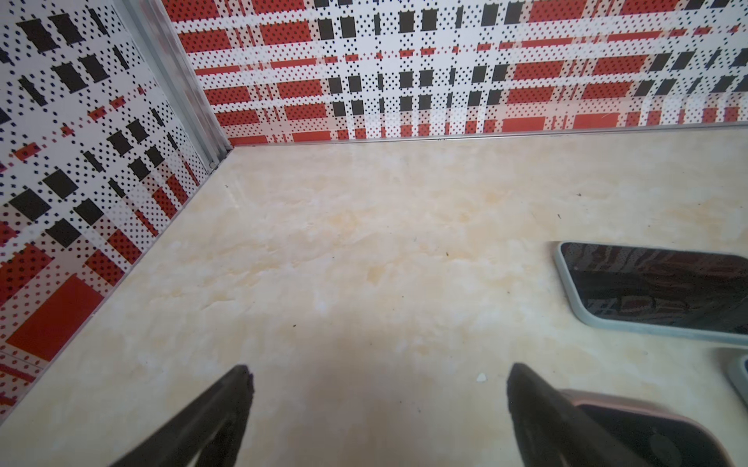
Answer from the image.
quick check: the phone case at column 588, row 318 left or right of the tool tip Right.
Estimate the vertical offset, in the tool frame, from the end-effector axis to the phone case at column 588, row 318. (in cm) Down 5.0 cm.
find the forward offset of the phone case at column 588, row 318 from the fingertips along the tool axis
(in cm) 7.9 cm.
